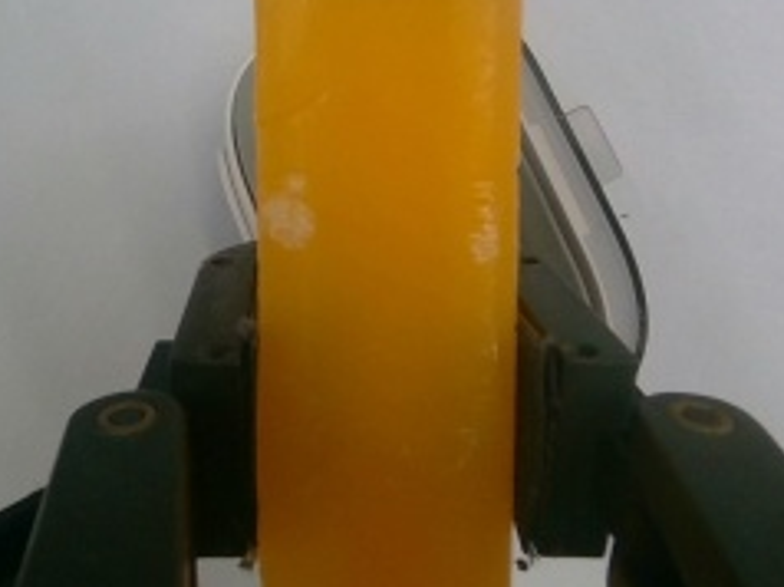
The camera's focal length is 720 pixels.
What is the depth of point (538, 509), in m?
0.078
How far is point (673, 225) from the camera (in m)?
0.237
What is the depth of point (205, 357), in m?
0.078
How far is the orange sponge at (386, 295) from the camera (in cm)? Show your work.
Real size ≈ 2.9 cm
Edge pixels: (258, 295), (515, 295)
Size in the image = 515 - 258 = 257 px
Depth = focal length · real size / size in the image = 720 · 2.9 / 257 = 8.1 cm
